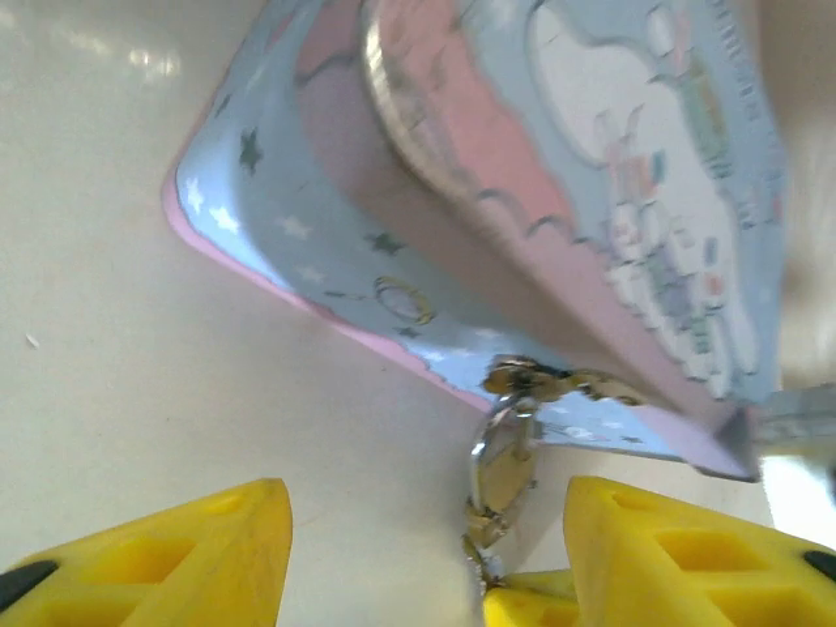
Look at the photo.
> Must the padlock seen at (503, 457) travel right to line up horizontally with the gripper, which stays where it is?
No
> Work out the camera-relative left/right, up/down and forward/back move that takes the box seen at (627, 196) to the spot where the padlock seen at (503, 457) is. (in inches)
Left by 0.6 inches, down by 2.6 inches, forward by 2.2 inches
